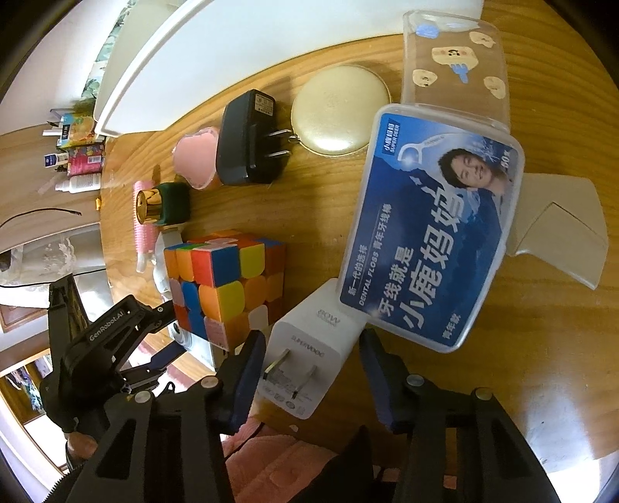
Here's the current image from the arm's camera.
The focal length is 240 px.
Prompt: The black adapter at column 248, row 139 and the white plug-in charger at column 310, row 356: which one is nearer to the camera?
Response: the white plug-in charger

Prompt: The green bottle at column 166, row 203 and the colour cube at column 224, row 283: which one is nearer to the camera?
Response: the colour cube

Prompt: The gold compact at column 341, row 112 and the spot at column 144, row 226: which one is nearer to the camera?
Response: the gold compact at column 341, row 112

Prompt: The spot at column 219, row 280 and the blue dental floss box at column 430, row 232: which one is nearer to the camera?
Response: the blue dental floss box at column 430, row 232

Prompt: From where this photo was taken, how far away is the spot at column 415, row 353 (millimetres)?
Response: ~123 millimetres

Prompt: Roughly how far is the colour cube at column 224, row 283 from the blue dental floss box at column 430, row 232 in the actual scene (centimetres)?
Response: ~9.2 centimetres

